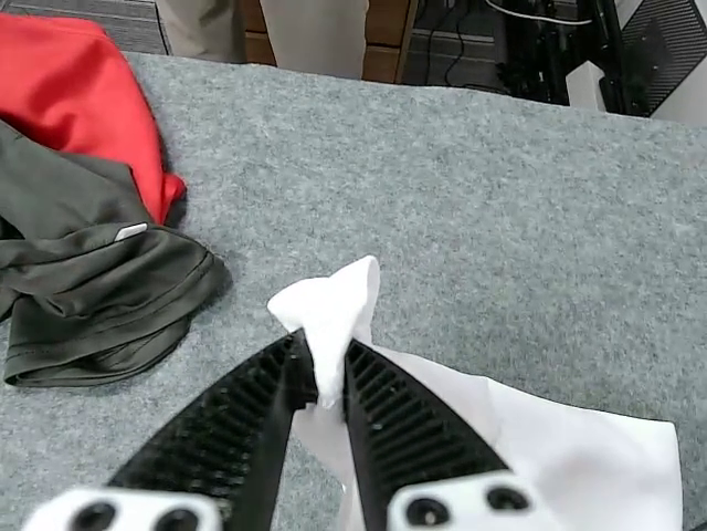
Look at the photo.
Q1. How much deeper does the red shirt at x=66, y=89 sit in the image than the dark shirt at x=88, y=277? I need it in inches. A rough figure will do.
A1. 3 inches

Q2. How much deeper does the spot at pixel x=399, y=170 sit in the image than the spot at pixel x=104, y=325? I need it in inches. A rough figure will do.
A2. 3 inches

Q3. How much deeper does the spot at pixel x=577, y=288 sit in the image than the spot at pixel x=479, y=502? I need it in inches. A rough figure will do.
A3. 11 inches

